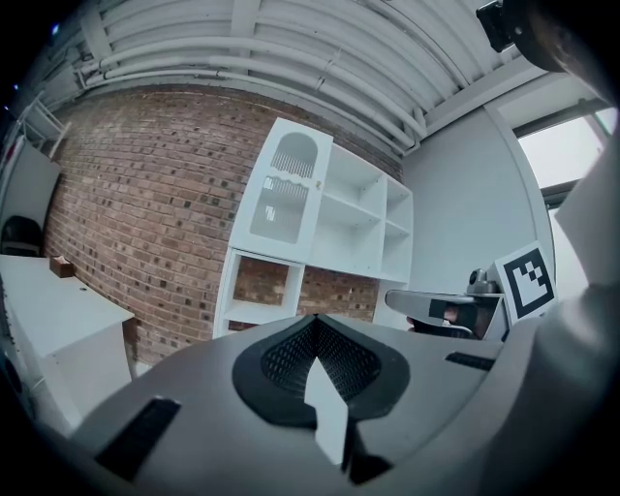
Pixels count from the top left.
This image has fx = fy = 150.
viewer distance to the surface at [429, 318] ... 11.7cm
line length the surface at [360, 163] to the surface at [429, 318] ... 88.2cm
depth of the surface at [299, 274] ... 57.4cm
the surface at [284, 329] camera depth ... 8.5cm
